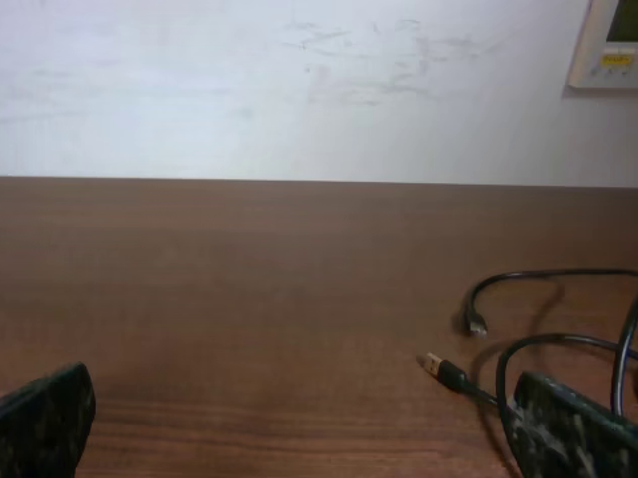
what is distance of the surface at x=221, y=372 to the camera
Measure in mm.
Close to 316 mm.

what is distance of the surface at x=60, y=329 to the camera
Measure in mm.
Close to 349 mm.

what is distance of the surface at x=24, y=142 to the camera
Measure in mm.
Close to 596 mm.

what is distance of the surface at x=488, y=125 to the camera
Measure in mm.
Close to 601 mm.

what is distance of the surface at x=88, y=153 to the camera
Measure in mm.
Close to 606 mm.

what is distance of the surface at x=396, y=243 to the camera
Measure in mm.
Close to 486 mm.

